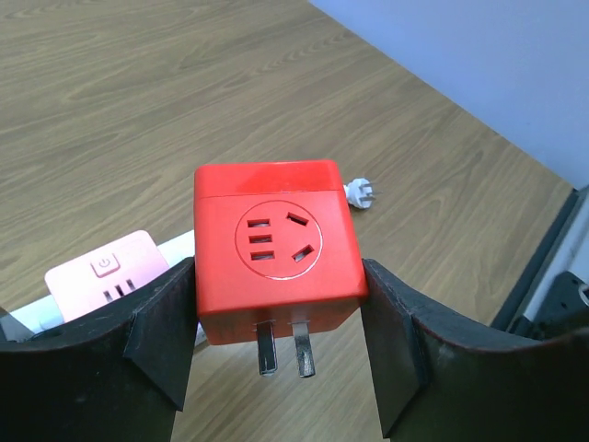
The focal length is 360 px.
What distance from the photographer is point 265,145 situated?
1.341 ft

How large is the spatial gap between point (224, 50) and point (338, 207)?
0.445m

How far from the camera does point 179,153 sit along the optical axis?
377 millimetres

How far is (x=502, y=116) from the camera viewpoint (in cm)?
53.9

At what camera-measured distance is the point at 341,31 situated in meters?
0.594

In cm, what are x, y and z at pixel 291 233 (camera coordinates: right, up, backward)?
(-0.2, -0.3, -12.9)

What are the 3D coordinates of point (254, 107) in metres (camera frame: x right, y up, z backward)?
(-0.052, 0.146, -0.443)

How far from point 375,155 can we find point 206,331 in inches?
14.11

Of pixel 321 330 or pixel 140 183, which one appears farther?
pixel 140 183

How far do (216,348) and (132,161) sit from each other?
0.206 m

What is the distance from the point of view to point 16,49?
411 millimetres

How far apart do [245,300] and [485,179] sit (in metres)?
0.438

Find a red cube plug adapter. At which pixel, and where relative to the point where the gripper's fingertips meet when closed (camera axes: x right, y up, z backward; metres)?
(274,262), offset (-0.002, 0.004, 0.026)

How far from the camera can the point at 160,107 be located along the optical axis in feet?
1.339

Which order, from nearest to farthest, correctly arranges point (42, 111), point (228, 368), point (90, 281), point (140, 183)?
1. point (90, 281)
2. point (228, 368)
3. point (140, 183)
4. point (42, 111)

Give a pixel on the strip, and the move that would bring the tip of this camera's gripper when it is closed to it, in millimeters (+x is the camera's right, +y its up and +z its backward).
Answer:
(177,247), offset (-90, -1, -138)

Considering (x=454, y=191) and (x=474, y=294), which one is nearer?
(x=474, y=294)

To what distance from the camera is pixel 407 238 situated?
1.238 feet

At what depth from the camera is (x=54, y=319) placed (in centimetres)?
23.8

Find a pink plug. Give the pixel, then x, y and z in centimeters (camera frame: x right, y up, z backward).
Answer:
[104,273], at (-10.9, -2.7, -20.2)
